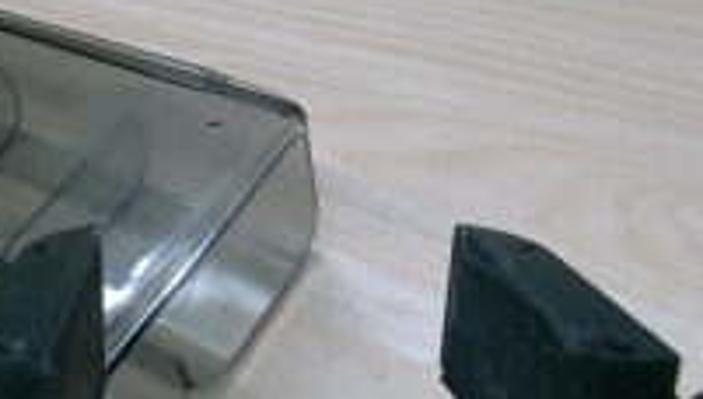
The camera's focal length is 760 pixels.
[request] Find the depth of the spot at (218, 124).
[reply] About 197 millimeters
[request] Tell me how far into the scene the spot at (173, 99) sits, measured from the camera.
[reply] About 200 millimeters
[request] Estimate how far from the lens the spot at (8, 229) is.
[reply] About 226 millimeters
